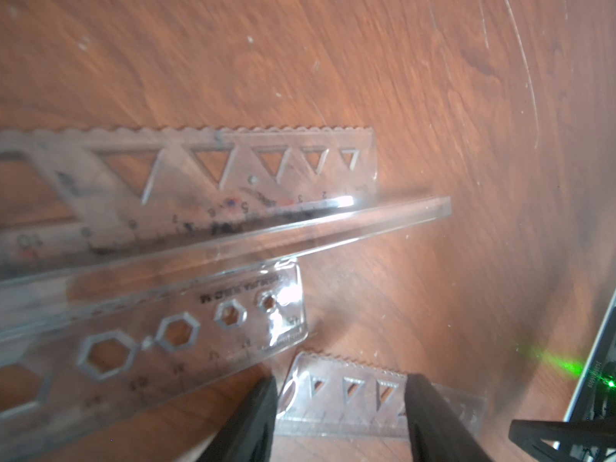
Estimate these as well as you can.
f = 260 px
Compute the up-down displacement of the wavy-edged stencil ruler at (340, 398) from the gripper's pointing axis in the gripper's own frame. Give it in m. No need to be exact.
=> 0.02 meters down
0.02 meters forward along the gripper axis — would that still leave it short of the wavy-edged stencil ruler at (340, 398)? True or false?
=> False
